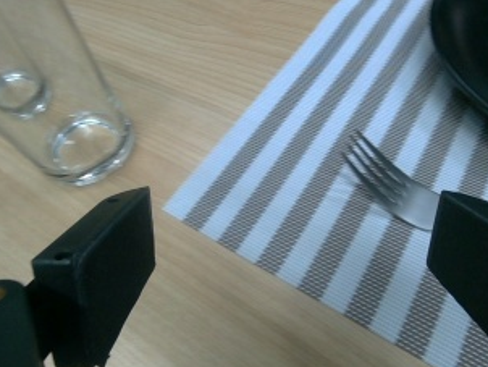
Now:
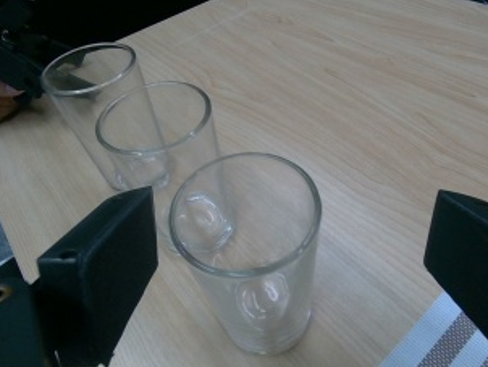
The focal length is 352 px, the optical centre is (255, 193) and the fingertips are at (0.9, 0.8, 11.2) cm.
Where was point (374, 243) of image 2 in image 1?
[198, 73]
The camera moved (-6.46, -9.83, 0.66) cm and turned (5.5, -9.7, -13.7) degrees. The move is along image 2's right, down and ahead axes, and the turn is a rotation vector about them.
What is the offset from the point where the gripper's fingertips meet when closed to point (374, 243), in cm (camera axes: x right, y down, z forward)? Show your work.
Same point in image 1: (198, 73)
Lens distortion: small
Without the rotation = (198, 73) rotated by (-5.5, 9.7, 13.7) degrees = (283, 107)
Parallax in y = 107 − 243 = -136 px
Pixels from centre = 107 − 193 = -86 px
Depth = (focal length × move down − pixels from centre × move ahead) / parallax = (352 × (-9.83) − (-86) × 0.66) / (-136) = (-3460.16 − (-56.76)) / (-136) = -3403.4 / (-136) = 25.0 cm
Right of the camera = (x − centre x) × depth / focal length = (374 − 255) × 25.0 / 352 = 8.5 cm
Down from the camera = (y − centre y) × depth / focal length = (243 − 193) × 25.0 / 352 = 3.6 cm
From the fingertips = (right, down, depth) − fingertips = (8.5, 3.6, 25.0) − (0.9, 0.8, 11.2) = (7.6, 2.8, 13.8) cm
Between the fingers? no
